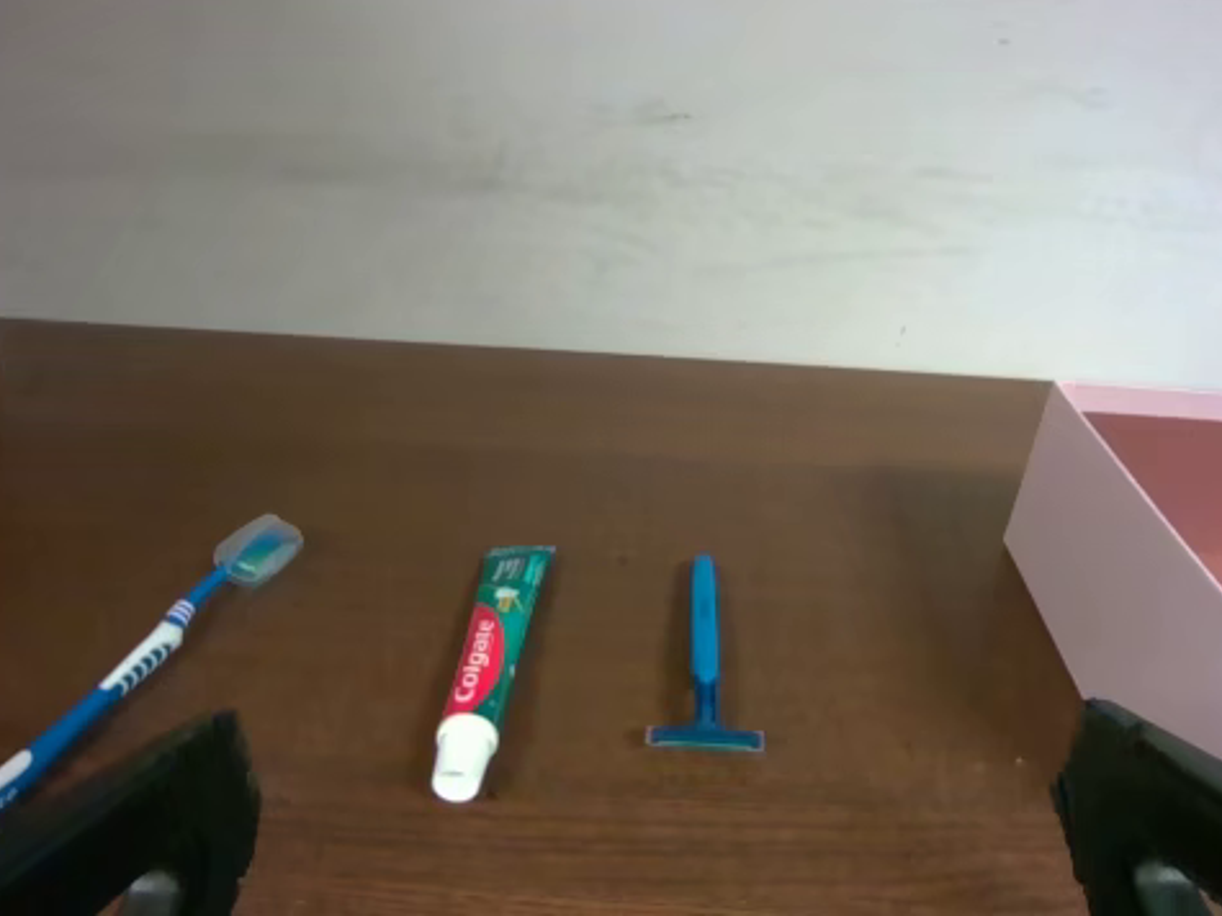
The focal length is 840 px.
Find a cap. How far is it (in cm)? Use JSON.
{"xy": [466, 734], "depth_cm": 28.5}
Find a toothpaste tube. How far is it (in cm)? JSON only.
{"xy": [518, 564], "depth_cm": 38.1}
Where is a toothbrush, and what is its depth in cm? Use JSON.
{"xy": [261, 546], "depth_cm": 38.3}
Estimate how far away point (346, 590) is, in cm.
37.8
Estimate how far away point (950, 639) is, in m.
0.372
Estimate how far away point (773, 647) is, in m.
0.361
